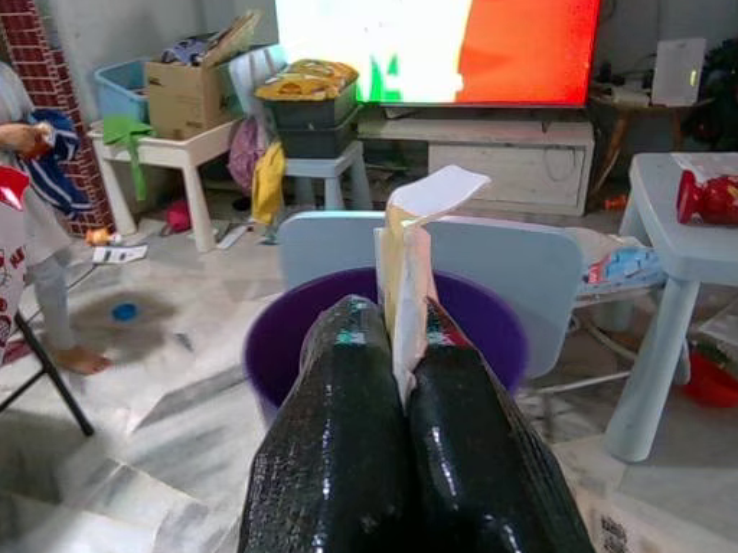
From this vantage point, how far off is the surface at (263, 320)?
Answer:
Approximately 62.2 cm.
please estimate depth for the surface at (430, 419)
Answer:
Approximately 6.3 cm.
Depth check: which is nearer the camera, the surface at (33, 510) or the surface at (3, 115)?
Answer:
The surface at (33, 510).
how much farther is the surface at (225, 401) compared to the surface at (443, 337)
Answer:
Approximately 128.8 cm.
Work out how far the surface at (263, 320) is from the surface at (225, 401).
Answer:
Approximately 81.3 cm.
